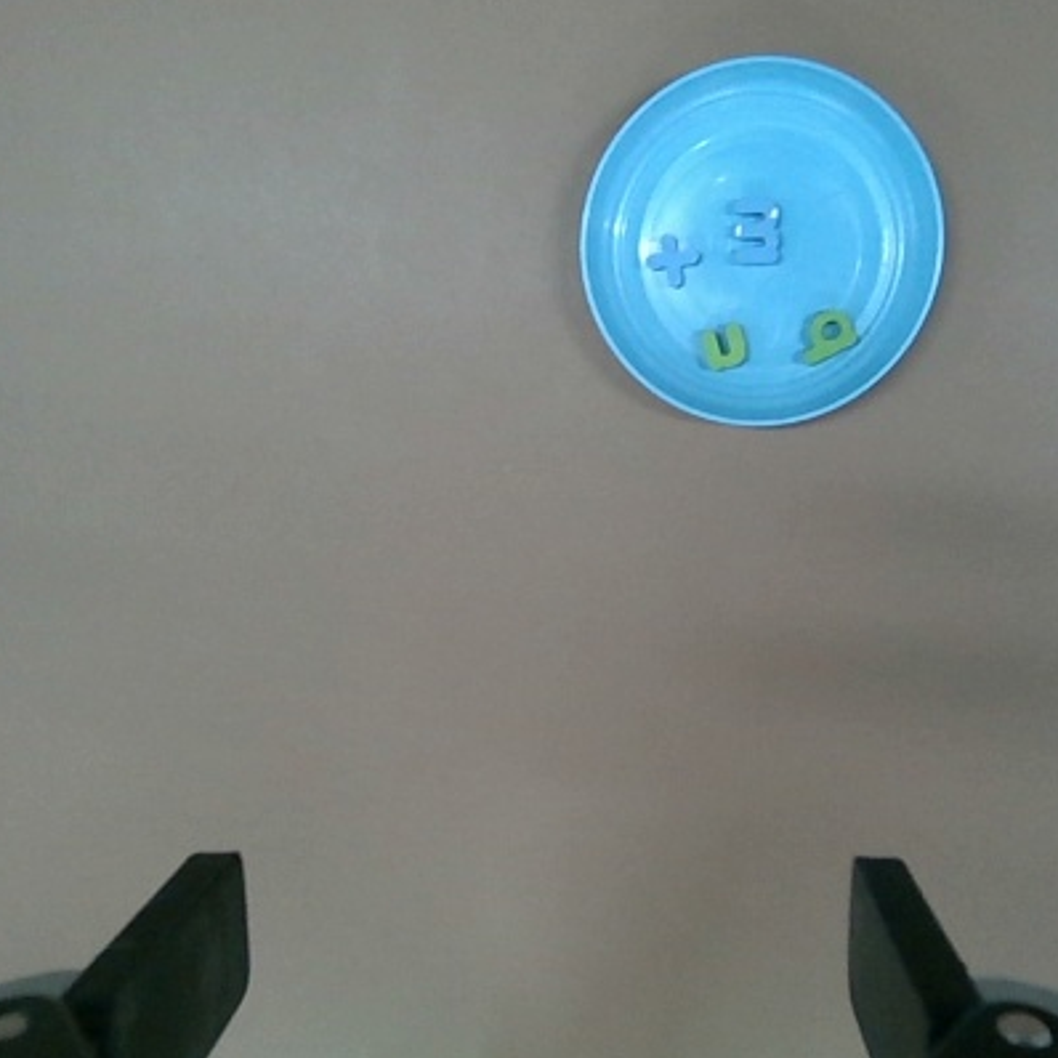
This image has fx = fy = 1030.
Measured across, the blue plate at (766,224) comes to 0.197 metres.
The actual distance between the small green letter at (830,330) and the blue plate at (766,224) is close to 0.070 metres.
